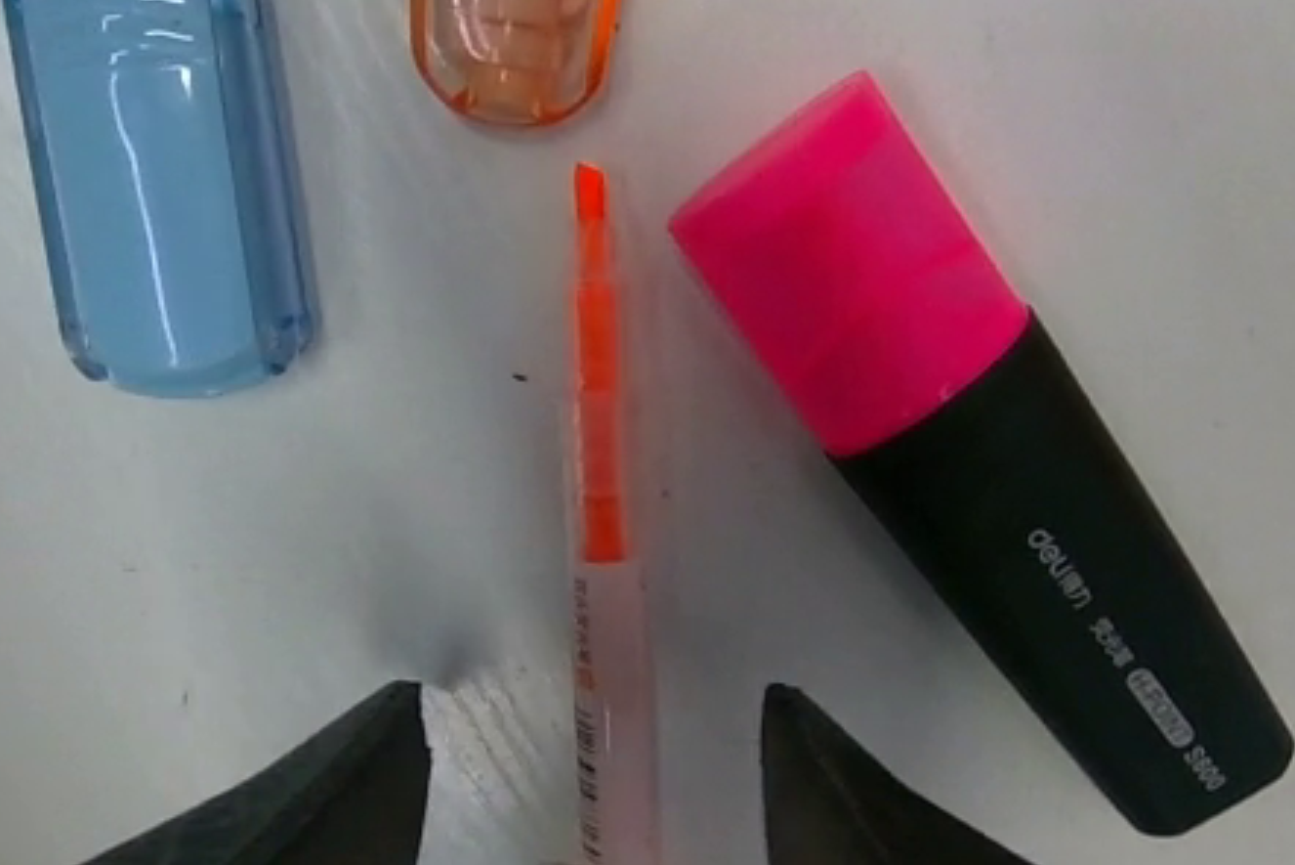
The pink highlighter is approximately 0.026m in width.
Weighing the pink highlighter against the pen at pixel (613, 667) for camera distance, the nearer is the pink highlighter.
